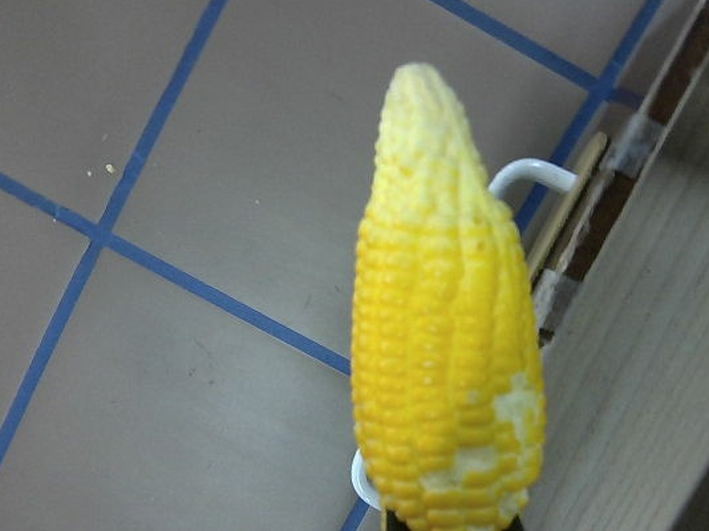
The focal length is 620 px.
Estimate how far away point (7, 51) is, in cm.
39.5
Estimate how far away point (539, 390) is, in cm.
13.4
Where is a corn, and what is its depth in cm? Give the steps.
Pixel: (446, 373)
Endpoints: (352, 348), (538, 348)
Size in the image = 538 − 352 = 186 px
Actual size ≈ 4.0 cm
Distance = focal length × actual size / size in the image = 620 × 4.0 / 186 = 13.3 cm
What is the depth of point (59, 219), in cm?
40.9
